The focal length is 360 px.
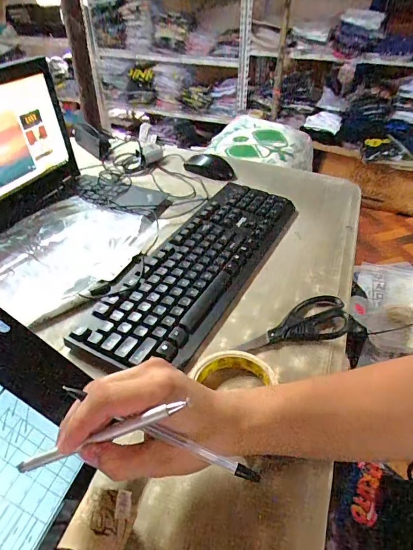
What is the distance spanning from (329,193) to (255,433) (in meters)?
0.653

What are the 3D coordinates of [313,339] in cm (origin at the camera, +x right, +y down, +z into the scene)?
(12.7, 7.7, 43.2)

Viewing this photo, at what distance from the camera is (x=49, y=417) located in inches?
11.00

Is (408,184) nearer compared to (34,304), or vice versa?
(34,304)

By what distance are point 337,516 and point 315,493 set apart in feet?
0.693

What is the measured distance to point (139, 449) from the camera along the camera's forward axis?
0.234 meters

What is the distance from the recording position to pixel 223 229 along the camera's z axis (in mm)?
589

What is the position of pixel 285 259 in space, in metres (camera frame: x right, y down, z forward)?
(0.120, -0.023, 0.553)

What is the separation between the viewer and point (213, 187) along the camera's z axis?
776 mm

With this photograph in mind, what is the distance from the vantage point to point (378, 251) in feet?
6.862

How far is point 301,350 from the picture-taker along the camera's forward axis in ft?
1.387

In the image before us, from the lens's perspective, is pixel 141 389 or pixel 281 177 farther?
pixel 281 177

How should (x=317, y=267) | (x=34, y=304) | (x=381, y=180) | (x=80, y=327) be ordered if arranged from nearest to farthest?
1. (x=80, y=327)
2. (x=34, y=304)
3. (x=317, y=267)
4. (x=381, y=180)

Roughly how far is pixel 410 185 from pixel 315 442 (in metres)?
2.411

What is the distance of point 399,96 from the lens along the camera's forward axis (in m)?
2.410

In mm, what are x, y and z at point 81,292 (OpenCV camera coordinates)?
(-168, 24, 488)

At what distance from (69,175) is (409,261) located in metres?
1.890

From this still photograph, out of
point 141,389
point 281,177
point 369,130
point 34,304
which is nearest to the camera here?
point 141,389

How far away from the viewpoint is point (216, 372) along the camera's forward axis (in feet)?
1.310

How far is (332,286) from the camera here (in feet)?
1.700

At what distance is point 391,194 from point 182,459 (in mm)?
2454

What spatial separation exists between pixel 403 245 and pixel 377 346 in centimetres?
104.8

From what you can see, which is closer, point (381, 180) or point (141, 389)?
point (141, 389)
